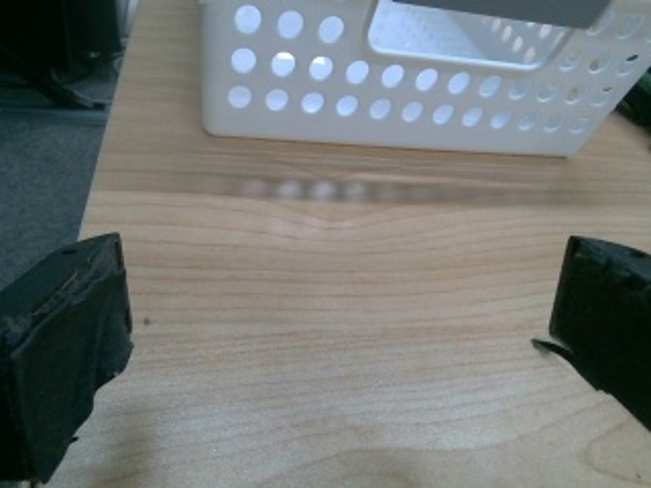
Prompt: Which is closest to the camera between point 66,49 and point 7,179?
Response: point 7,179

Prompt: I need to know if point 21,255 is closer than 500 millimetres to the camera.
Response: No

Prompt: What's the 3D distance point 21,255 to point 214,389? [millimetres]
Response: 909

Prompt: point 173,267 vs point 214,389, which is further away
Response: point 173,267

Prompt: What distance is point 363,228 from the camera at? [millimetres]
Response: 176

